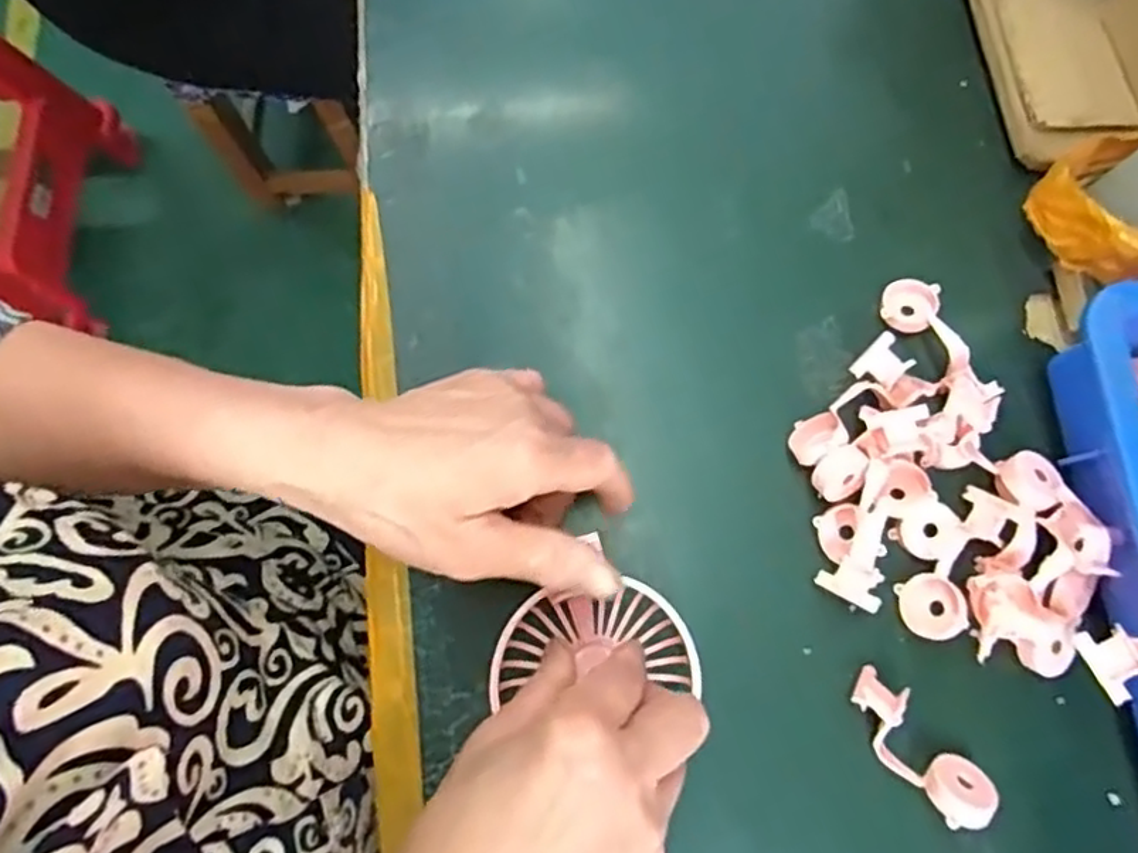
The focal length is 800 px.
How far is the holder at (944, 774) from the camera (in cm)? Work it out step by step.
Opposite edges: (855, 680), (987, 827)
Actual size ≈ 8.8 cm
Size in the image = √((987 - 855)² + (827 - 680)²) = 198 px
Depth = focal length × actual size / size in the image = 800 × 8.8 / 198 = 35.6 cm
